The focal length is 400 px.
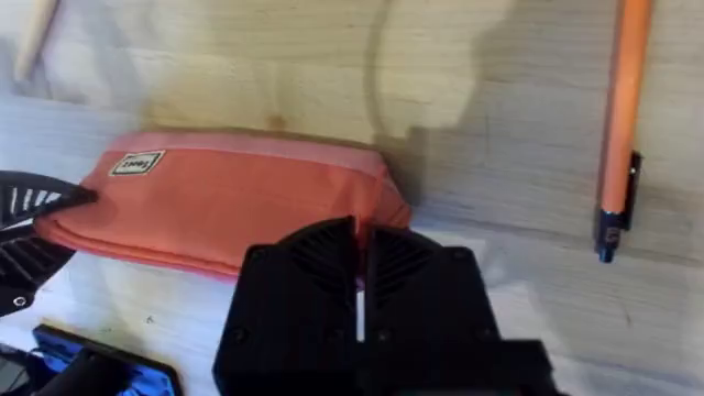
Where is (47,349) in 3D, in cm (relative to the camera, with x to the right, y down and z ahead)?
(-37.5, 19.1, 48.8)

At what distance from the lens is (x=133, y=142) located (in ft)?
0.916

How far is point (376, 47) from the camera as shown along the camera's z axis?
0.734 feet

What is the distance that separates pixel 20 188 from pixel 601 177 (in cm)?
33.0

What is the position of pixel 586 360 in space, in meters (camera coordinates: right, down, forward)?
(0.156, 0.114, 0.272)

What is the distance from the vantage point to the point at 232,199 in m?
0.222

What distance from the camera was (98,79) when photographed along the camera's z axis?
0.295m

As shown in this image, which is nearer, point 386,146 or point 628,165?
point 628,165

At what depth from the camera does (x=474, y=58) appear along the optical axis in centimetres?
21.1

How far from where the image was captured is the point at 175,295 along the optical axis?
14.97 inches

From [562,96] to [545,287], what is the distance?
4.83 inches

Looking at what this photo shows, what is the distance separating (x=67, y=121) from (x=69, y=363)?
30.5 cm

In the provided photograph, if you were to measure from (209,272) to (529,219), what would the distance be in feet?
0.604

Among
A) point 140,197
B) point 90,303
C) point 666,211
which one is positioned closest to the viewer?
point 666,211

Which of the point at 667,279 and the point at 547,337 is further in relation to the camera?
the point at 547,337

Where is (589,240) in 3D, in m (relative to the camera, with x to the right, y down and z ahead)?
(0.135, 0.028, 0.235)

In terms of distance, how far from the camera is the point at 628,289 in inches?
9.48

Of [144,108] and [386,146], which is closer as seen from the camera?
[386,146]

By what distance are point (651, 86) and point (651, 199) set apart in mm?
61

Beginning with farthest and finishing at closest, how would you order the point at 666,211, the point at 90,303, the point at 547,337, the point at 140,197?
the point at 90,303
the point at 547,337
the point at 140,197
the point at 666,211

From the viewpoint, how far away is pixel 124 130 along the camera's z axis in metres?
0.309

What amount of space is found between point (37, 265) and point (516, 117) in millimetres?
297

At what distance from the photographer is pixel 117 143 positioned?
284 mm
